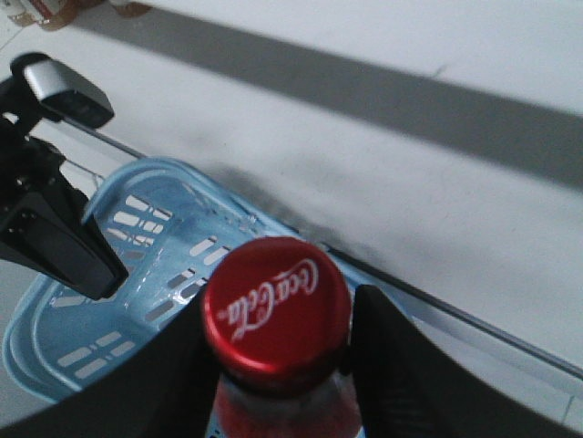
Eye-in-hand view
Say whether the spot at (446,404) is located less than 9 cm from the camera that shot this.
yes
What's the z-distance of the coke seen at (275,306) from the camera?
about 8.8 cm
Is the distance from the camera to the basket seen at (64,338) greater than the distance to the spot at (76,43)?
no
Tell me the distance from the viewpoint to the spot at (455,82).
about 46.7 cm
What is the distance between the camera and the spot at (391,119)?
about 46.5 cm
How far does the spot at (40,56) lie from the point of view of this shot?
about 26.7 cm
